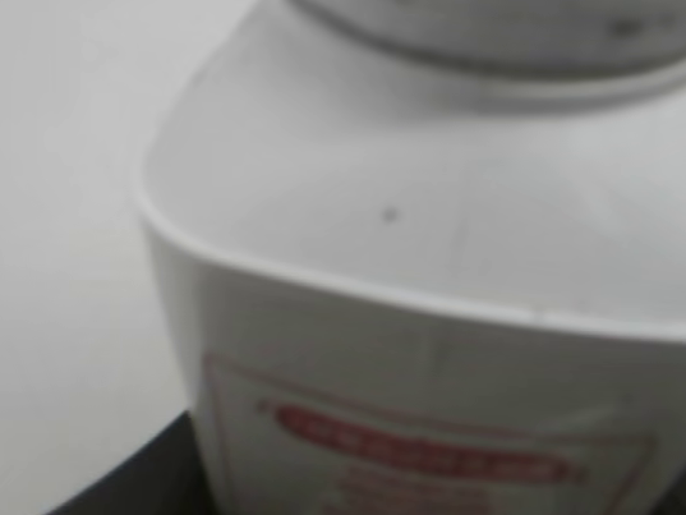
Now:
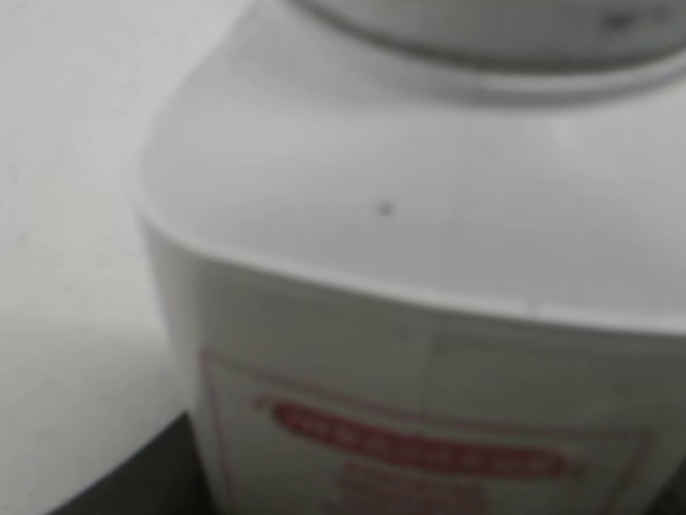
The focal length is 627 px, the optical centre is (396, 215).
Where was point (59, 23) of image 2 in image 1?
[120, 74]
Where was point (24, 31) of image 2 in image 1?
[96, 84]
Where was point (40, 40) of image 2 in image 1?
[109, 88]
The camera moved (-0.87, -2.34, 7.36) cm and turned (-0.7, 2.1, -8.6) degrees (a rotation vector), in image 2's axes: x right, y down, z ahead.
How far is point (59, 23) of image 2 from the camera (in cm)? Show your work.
In image 1: (120, 74)
Lens distortion: small
With the camera's turn undone = (120, 74) rotated by (0.7, -2.1, 8.6) degrees = (117, 21)
Parallax in x = 117 - 59 = 58 px
Pixels from centre = 117 - 396 = -279 px
Depth = (focal length * move right - pixels from centre * move ahead) / parallax = (627 * (-0.87) - (-279) * 7.36) / 58 = (-545.49 - (-2053.44)) / 58 = 1507.95 / 58 = 26.0 cm
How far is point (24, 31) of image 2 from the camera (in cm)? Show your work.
In image 1: (96, 84)
Lens distortion: small
With the camera's turn undone = (96, 84) rotated by (0.7, -2.1, 8.6) degrees = (91, 27)
Parallax in x = 91 - 24 = 67 px
Pixels from centre = 91 - 396 = -305 px
Depth = (focal length * move right - pixels from centre * move ahead) / parallax = (627 * (-0.87) - (-305) * 7.36) / 67 = (-545.49 - (-2244.8)) / 67 = 1699.31 / 67 = 25.4 cm
